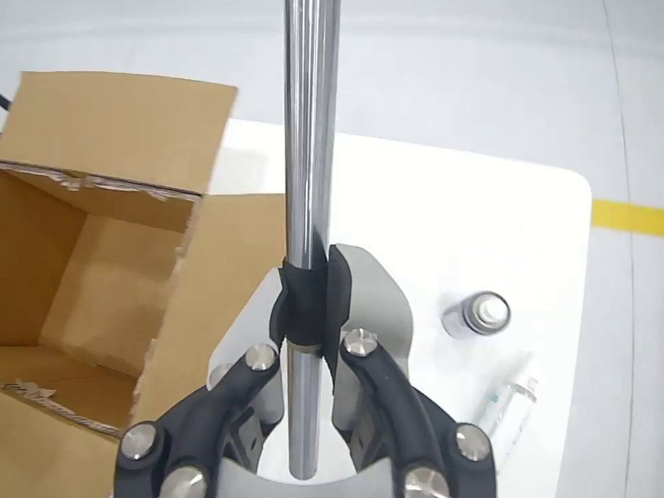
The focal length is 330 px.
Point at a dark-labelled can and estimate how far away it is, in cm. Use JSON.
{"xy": [483, 313], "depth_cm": 30.6}
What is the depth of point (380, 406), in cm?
7.5
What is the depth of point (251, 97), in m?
1.280
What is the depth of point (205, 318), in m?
0.280
